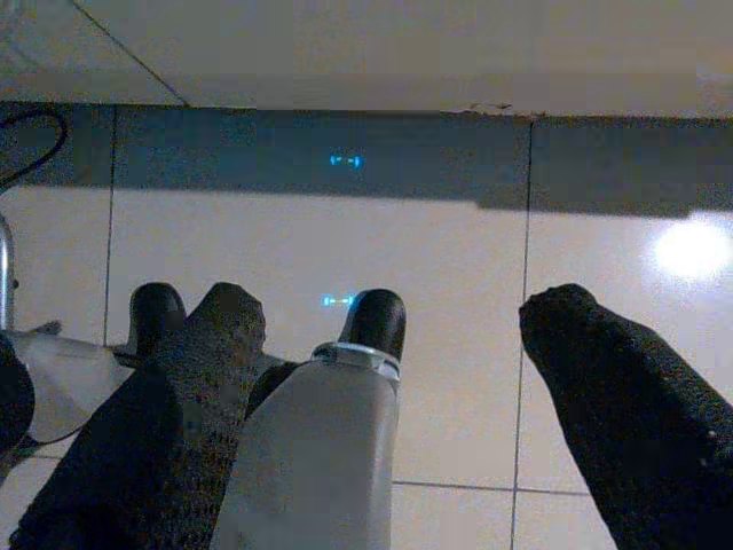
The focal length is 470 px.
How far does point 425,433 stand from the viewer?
0.58 meters

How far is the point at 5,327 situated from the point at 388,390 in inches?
23.45

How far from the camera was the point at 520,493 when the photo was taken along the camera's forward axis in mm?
569

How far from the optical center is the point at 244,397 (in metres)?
0.09

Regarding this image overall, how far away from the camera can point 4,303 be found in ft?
1.96

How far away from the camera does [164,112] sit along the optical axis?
23.95 inches

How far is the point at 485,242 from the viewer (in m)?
0.58

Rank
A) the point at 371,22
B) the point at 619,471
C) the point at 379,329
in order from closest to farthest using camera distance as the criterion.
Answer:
the point at 619,471, the point at 371,22, the point at 379,329

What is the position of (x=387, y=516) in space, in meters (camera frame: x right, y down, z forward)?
(0.009, 0.085, 0.157)

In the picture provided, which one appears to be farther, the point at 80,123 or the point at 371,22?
the point at 80,123

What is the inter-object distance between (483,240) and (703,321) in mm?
289

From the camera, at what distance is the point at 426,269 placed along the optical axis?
1.916 ft

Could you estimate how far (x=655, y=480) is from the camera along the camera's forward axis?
6.2 centimetres

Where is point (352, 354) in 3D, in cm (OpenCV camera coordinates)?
(-0.6, 5.1, 27.4)

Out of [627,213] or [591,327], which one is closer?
[591,327]

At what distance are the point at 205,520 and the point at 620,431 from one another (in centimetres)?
6.4

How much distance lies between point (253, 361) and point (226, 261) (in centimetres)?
52.9

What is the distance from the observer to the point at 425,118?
0.59 metres

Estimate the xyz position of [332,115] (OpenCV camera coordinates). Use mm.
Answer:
(-39, -200, 595)

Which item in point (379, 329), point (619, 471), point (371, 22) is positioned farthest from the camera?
point (379, 329)

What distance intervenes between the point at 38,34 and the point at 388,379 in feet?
1.37

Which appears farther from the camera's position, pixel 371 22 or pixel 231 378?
pixel 371 22

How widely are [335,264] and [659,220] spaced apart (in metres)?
0.41
